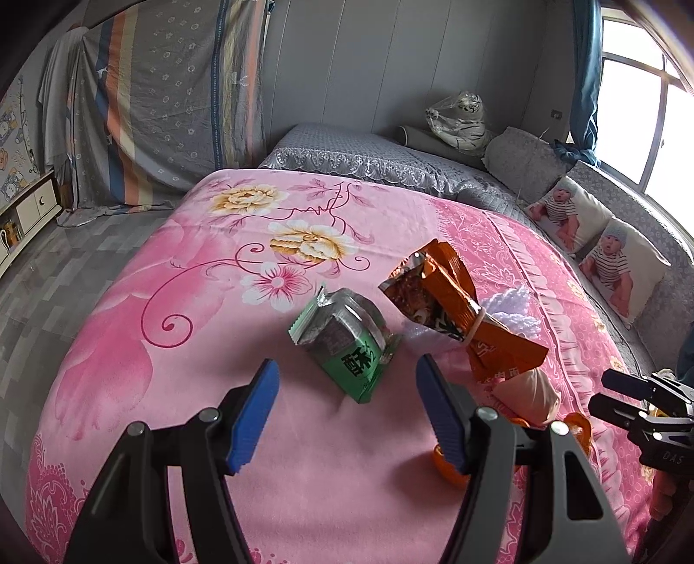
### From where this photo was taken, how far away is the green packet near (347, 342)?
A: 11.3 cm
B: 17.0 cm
B

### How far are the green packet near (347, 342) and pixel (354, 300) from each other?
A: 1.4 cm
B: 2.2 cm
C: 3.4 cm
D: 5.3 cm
C

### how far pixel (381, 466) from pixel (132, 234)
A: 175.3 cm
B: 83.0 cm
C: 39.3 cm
A

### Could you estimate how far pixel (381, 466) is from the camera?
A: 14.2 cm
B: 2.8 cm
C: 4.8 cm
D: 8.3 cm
A

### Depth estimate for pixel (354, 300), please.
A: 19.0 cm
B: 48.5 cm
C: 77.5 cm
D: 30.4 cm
A

